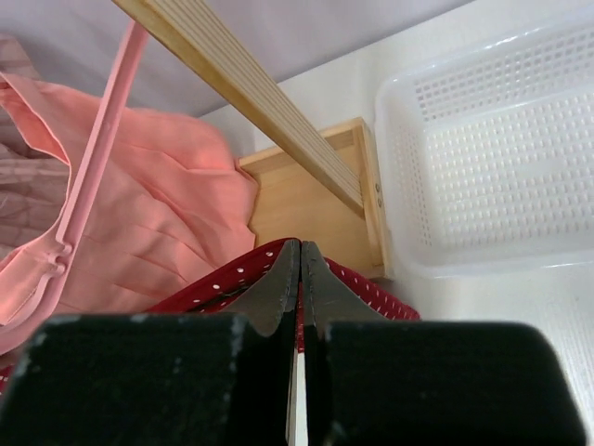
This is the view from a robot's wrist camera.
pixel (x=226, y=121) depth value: 732 millimeters
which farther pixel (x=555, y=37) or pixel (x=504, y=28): pixel (x=504, y=28)
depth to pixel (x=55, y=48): 574 millimeters
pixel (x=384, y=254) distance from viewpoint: 481 millimeters
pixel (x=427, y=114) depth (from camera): 516 millimeters
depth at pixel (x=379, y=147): 462 millimeters
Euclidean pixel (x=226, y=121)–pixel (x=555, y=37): 546 millimeters
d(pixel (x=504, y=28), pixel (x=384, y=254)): 372 millimeters
